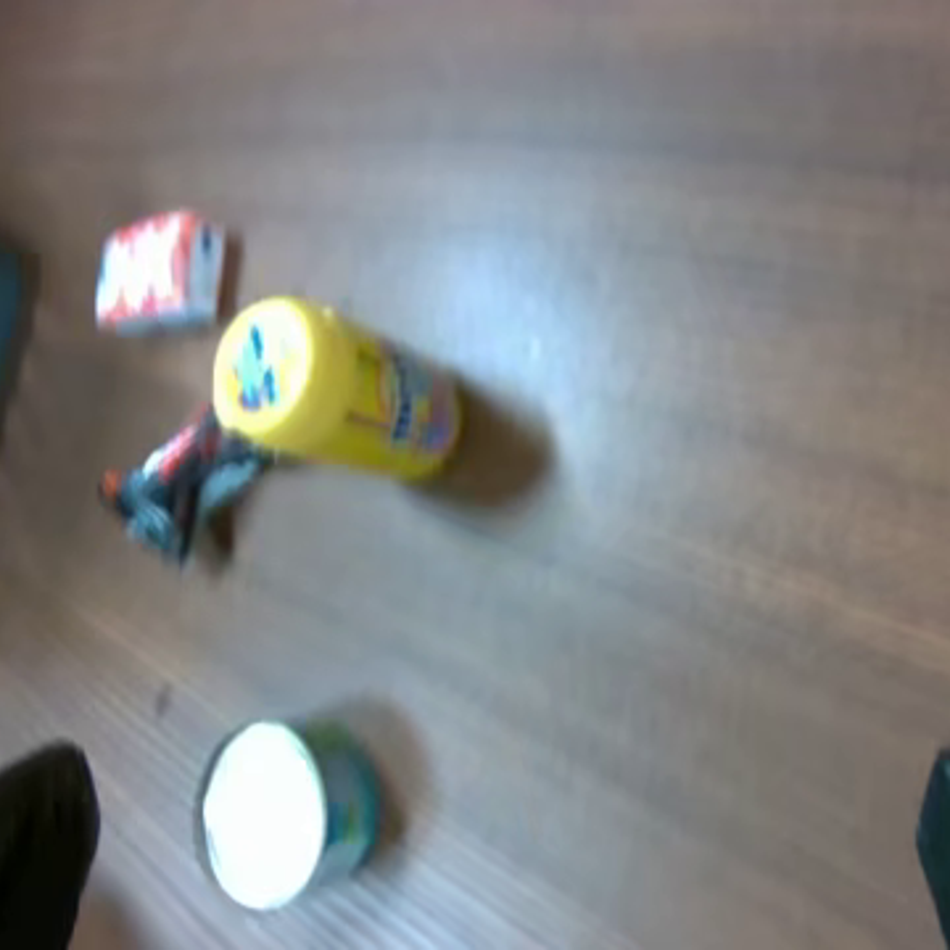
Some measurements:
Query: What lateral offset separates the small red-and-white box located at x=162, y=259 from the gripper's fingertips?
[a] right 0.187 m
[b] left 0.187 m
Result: [b]
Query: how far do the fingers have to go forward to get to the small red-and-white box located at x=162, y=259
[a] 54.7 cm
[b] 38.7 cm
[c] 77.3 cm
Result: [b]
